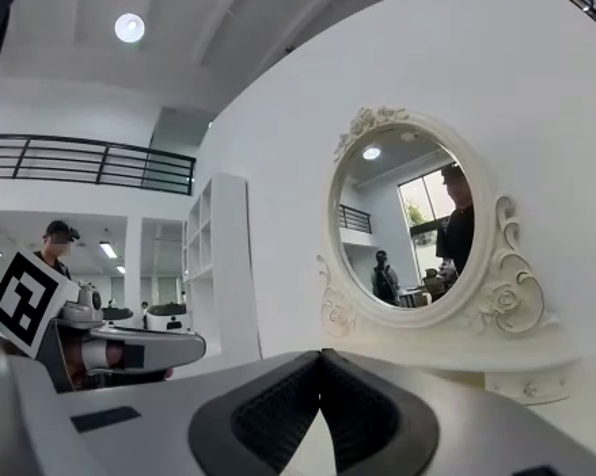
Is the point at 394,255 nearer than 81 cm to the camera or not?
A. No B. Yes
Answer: B.
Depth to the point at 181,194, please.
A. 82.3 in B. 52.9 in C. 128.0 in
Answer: C.
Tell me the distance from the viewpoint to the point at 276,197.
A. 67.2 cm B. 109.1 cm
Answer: B.
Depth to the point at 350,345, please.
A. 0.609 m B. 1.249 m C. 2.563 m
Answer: A.
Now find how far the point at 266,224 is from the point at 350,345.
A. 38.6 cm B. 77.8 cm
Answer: B.
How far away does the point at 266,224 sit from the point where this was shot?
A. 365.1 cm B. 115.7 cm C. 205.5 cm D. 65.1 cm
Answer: B.
